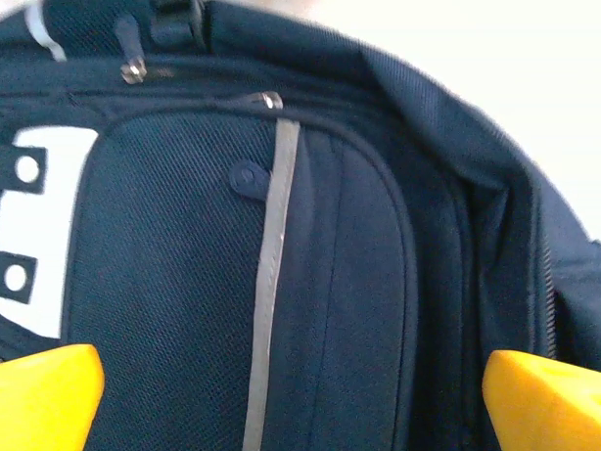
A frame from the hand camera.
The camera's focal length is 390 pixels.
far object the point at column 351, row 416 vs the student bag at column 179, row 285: student bag at column 179, row 285
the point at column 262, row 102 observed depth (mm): 163
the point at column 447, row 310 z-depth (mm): 139
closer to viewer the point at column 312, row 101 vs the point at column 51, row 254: point at column 312, row 101
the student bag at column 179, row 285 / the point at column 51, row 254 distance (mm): 83
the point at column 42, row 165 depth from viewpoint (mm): 200
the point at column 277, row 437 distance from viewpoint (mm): 148
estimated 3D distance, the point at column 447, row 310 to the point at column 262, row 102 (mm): 110
